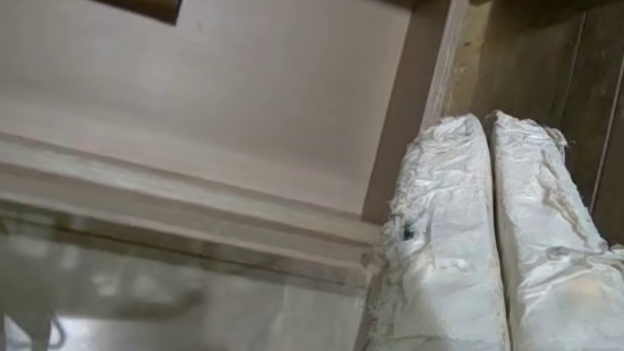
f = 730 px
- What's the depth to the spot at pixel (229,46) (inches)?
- 30.1 inches
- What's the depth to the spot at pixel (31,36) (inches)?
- 28.4 inches
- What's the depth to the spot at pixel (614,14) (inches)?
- 25.0 inches
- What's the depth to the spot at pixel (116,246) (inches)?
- 38.8 inches
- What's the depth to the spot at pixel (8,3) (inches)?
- 28.1 inches
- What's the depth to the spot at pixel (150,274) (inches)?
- 39.3 inches
